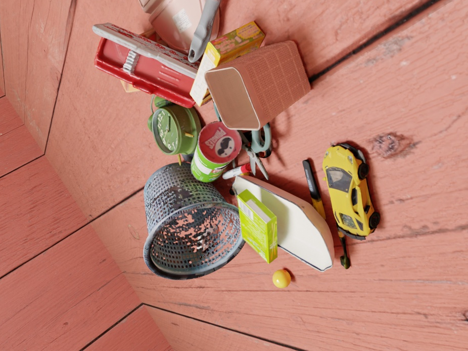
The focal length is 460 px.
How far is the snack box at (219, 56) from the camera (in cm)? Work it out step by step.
Edges: (256, 24), (190, 94)
Actual span ≈ 14.9 cm
Span in the image = sqrt((256 - 190)^2 + (94 - 24)^2) = 96 px
Distance from the camera = focal length * actual span / span in the image = 460 * 14.9 / 96 = 71.4 cm
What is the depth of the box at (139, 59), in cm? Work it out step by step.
Edges: (92, 28), (196, 74)
Actual span ≈ 19.9 cm
Span in the image = sqrt((196 - 92)^2 + (74 - 28)^2) = 114 px
Distance from the camera = focal length * actual span / span in the image = 460 * 19.9 / 114 = 80.3 cm
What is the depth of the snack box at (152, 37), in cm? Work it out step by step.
Edges: (155, 32), (125, 91)
Actual span ≈ 13.2 cm
Span in the image = sqrt((155 - 125)^2 + (91 - 32)^2) = 66 px
Distance from the camera = focal length * actual span / span in the image = 460 * 13.2 / 66 = 92.0 cm
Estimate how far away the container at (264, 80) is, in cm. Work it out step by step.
Edges: (216, 108), (305, 69)
Actual span ≈ 13.5 cm
Span in the image = sqrt((305 - 216)^2 + (108 - 69)^2) = 97 px
Distance from the camera = focal length * actual span / span in the image = 460 * 13.5 / 97 = 64.0 cm
